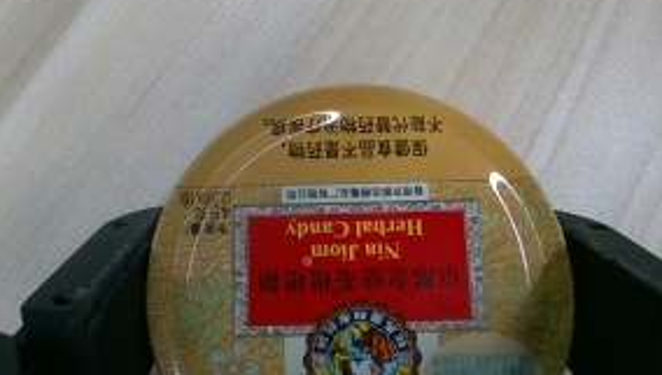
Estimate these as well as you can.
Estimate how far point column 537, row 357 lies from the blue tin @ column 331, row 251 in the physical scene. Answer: I can't find the blue tin in this picture.
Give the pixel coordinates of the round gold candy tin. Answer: column 360, row 287
